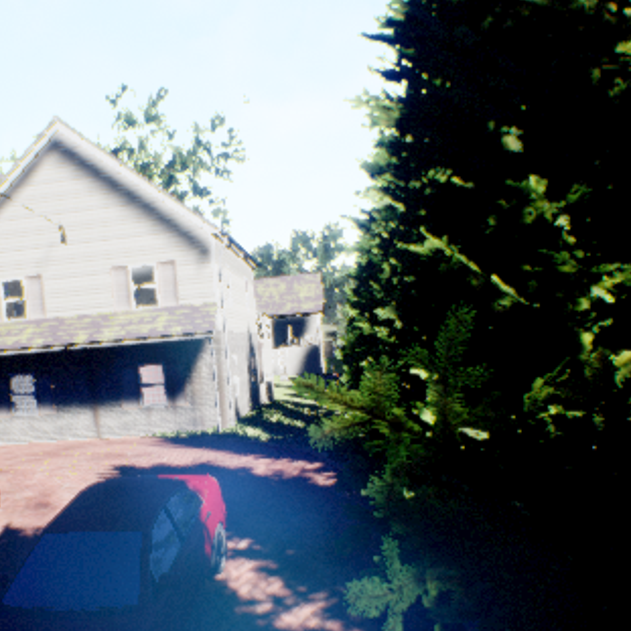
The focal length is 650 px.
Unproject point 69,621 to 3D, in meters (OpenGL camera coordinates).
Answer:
(-2.43, -3.04, -5.82)

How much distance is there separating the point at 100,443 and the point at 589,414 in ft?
60.8

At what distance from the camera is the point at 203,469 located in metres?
14.0

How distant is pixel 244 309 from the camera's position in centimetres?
2893

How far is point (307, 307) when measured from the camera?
68.9 meters

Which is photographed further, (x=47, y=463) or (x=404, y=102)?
(x=47, y=463)

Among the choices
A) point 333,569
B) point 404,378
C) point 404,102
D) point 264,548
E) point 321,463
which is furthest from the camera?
point 321,463

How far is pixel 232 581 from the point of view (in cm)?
850

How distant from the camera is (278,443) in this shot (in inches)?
665

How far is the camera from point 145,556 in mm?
6552

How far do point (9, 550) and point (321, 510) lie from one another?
17.4 ft

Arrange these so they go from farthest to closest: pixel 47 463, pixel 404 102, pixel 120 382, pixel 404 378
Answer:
pixel 120 382
pixel 47 463
pixel 404 378
pixel 404 102

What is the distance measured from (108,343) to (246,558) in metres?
13.7

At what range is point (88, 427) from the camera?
73.8 feet

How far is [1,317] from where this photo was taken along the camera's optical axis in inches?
895

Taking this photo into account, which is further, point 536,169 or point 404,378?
point 404,378

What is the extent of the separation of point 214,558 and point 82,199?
57.8ft

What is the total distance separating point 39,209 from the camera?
2288cm

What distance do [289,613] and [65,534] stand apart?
293 cm

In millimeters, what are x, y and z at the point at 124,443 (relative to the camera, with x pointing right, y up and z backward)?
(-6135, -4118, -19791)

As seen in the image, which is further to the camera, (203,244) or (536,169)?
(203,244)

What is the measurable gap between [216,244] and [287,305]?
4639cm

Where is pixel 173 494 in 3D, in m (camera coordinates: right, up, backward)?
(-1.81, -2.28, -7.84)
